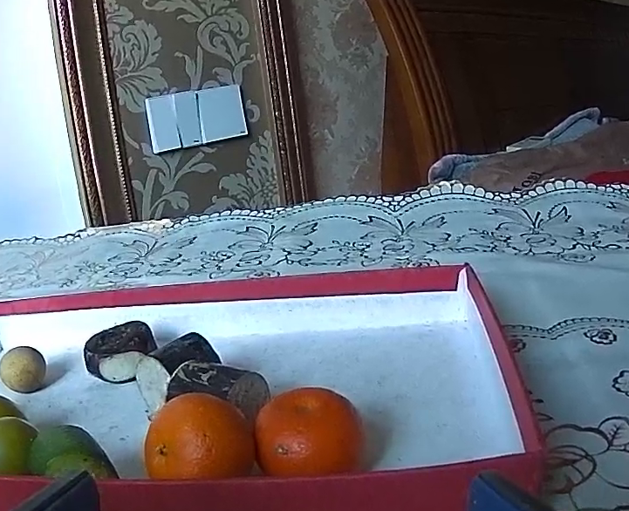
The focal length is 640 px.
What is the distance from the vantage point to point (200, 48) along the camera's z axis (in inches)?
40.24

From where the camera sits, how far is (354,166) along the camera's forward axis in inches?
52.01

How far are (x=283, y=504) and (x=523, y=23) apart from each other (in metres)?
1.570

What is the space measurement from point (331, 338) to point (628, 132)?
1413 millimetres

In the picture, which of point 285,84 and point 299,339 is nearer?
point 299,339

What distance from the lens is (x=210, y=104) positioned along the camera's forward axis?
3.419 ft

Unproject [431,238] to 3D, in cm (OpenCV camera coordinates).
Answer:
(9.9, -1.5, 54.6)

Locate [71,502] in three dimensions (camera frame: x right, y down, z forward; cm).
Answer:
(-4.2, 4.3, 10.2)

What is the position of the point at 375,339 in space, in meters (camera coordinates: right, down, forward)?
(0.034, 0.046, 0.358)

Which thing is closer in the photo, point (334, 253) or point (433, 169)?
point (334, 253)

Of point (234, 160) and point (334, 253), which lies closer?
point (334, 253)

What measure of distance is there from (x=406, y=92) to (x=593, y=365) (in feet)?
3.367

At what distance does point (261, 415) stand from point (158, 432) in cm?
4.0

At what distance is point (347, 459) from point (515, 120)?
1.341 metres

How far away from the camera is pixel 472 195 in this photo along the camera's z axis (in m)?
0.643

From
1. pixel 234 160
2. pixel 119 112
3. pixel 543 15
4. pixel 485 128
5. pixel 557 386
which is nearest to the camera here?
pixel 557 386

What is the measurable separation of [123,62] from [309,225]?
510 millimetres

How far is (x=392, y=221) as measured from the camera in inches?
24.16

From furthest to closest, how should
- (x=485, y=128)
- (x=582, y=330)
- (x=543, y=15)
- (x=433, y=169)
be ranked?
1. (x=543, y=15)
2. (x=485, y=128)
3. (x=433, y=169)
4. (x=582, y=330)

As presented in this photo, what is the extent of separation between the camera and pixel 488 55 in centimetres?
139.7

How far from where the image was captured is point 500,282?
0.426m

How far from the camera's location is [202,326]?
0.385m

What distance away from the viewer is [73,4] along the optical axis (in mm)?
869
